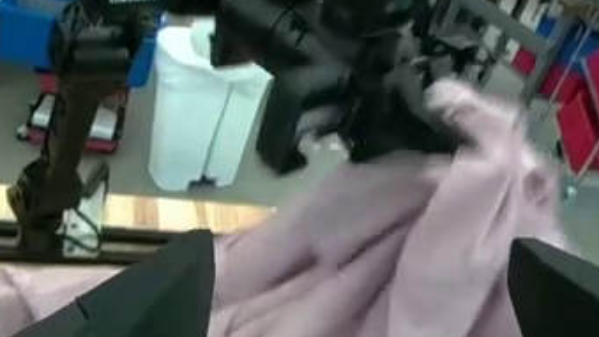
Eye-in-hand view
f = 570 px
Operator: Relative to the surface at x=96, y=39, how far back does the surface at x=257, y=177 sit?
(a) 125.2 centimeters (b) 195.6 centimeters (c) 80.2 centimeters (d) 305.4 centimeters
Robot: (b) 195.6 centimeters
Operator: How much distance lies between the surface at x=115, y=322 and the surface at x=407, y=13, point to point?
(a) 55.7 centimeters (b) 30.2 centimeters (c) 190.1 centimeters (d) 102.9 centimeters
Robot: (b) 30.2 centimeters
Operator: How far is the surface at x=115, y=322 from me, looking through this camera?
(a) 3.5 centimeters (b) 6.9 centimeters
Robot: (b) 6.9 centimeters
